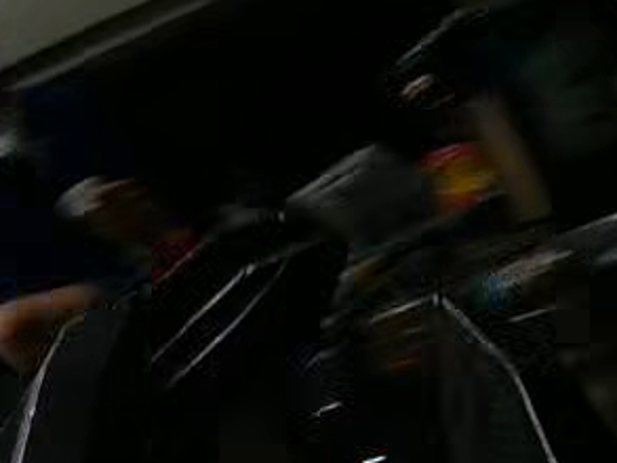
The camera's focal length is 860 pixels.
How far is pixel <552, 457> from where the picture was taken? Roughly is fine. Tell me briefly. Pixel <552, 457> lies at roughly 8 centimetres from the camera.
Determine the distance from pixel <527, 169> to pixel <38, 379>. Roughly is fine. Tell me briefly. Going straight from pixel <527, 169> to pixel <38, 379> covers 87 centimetres.
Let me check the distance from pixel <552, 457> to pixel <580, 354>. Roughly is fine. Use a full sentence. The vector from pixel <552, 457> to pixel <580, 354> has a length of 34 centimetres.
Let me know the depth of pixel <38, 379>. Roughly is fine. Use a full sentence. From the look of it, pixel <38, 379> is 8 centimetres from the camera.
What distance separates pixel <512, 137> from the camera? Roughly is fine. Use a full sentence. From the look of it, pixel <512, 137> is 91 centimetres from the camera.
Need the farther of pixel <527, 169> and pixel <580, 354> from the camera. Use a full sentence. In terms of distance to the camera, between pixel <527, 169> and pixel <580, 354> the larger belongs to pixel <527, 169>.
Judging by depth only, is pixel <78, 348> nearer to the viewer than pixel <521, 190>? Yep
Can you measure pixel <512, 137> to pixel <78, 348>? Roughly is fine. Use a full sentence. The segment joining pixel <512, 137> and pixel <78, 348> has a length of 86 centimetres.
